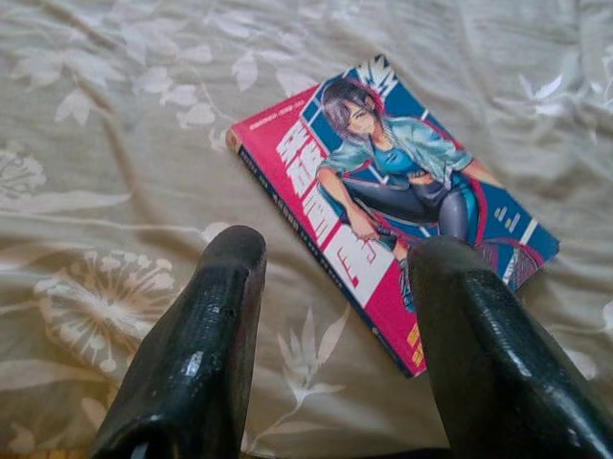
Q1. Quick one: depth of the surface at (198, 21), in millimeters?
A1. The depth is 313 millimetres.

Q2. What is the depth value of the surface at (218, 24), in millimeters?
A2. Approximately 315 millimetres.

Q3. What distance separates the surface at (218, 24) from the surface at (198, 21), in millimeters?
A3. Just about 16 millimetres.

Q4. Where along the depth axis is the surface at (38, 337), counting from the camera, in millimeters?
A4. Approximately 209 millimetres.

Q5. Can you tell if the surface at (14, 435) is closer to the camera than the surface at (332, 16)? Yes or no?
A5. yes

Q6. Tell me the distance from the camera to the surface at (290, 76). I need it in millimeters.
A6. That's 308 millimetres.

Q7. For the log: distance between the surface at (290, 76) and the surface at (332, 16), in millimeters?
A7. I'd say 86 millimetres.

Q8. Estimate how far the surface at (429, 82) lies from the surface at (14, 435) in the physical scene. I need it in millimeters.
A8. 380 millimetres

